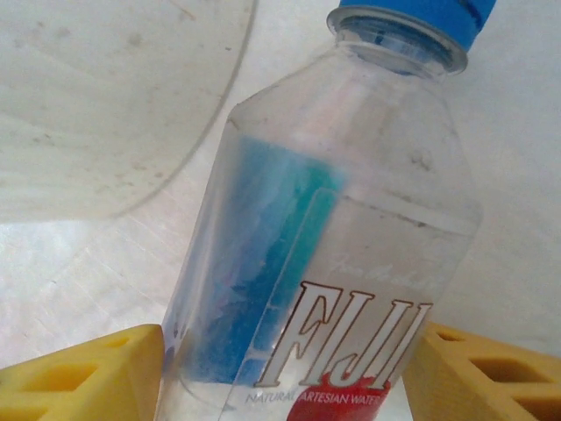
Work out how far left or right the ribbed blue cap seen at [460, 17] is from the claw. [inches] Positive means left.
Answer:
-1.4
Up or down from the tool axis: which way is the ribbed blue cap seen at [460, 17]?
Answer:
up
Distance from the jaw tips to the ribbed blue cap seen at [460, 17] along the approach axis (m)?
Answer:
0.009
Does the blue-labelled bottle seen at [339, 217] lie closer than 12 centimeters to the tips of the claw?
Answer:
Yes
